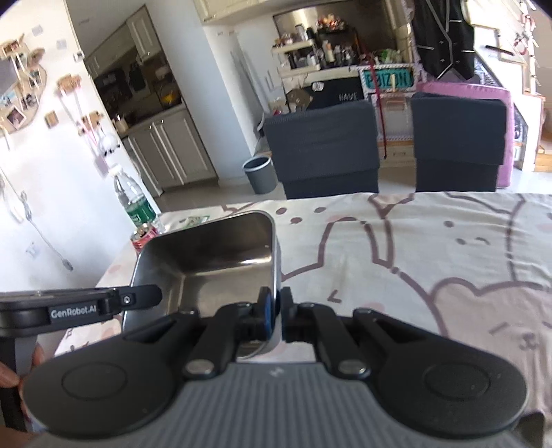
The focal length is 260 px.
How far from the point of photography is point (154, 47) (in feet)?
5.345

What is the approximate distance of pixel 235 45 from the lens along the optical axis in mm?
1858

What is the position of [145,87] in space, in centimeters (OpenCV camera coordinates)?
(-152.6, -172.5, 236.6)

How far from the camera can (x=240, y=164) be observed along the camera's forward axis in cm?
228.5

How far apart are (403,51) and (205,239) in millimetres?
2073

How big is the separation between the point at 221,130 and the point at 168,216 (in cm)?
162.3

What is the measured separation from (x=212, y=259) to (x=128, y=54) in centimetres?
286.0

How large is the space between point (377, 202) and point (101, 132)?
3.845ft

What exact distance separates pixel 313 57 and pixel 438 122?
1.324 metres

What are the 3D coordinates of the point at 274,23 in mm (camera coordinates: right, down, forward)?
(-12, -1838, 1689)

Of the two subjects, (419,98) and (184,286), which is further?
(419,98)

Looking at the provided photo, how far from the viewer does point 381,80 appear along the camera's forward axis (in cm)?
145.5

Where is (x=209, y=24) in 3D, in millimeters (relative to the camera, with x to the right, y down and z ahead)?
(-522, -1652, 1476)

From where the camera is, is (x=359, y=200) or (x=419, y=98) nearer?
(x=359, y=200)

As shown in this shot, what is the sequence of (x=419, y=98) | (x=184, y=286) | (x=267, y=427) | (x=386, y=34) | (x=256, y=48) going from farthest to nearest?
(x=256, y=48), (x=386, y=34), (x=419, y=98), (x=184, y=286), (x=267, y=427)

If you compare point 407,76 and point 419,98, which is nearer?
point 419,98

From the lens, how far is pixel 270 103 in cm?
225.8

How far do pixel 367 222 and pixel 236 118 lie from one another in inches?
72.88

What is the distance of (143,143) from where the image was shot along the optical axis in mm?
2391

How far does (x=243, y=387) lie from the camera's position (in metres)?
0.051

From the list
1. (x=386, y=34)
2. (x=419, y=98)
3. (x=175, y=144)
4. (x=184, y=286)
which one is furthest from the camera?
(x=175, y=144)

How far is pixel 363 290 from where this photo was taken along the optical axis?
35.9 centimetres

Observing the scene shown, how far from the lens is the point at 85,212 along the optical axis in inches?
35.50
